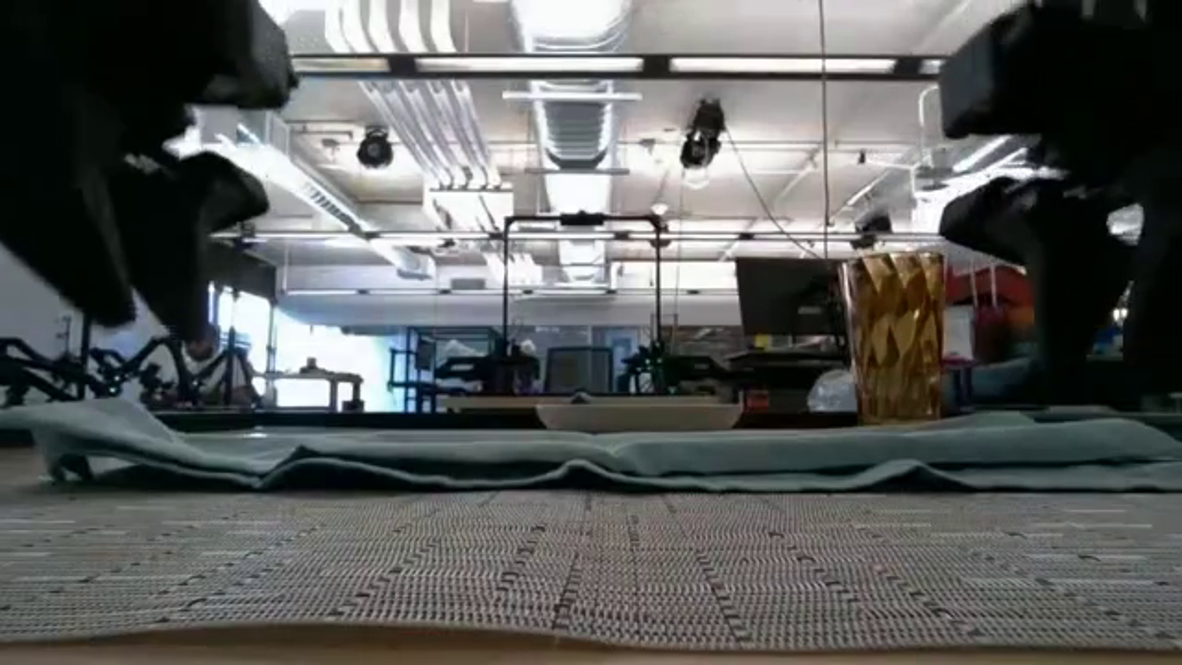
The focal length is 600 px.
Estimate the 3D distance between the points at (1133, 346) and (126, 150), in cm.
40.9
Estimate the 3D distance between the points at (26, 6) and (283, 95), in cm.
9.0
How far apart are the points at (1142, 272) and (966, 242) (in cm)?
11.7
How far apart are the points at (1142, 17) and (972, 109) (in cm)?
5.3
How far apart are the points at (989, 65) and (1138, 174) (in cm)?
6.4
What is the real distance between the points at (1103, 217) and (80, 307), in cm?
41.0
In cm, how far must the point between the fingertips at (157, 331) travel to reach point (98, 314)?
2.6
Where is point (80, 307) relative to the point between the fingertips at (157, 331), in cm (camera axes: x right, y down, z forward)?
-0.8, -0.8, -2.7
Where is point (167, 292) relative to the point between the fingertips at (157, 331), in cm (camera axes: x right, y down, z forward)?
-1.3, -1.7, 2.3
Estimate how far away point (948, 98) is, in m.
0.255
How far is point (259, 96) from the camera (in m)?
0.267
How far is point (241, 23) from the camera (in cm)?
23.4
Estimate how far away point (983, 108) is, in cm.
23.5
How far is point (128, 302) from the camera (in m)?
0.215
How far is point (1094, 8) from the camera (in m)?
0.202
